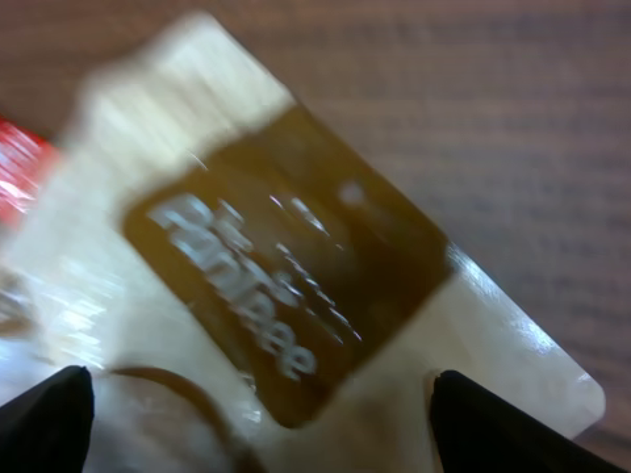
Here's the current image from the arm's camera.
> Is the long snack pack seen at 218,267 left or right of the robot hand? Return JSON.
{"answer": "left"}
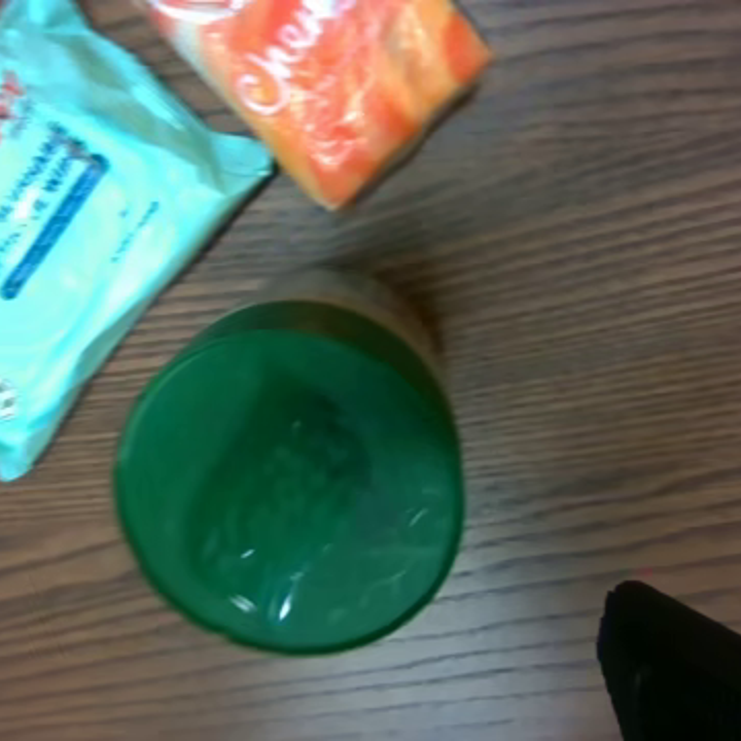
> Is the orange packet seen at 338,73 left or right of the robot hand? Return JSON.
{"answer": "right"}
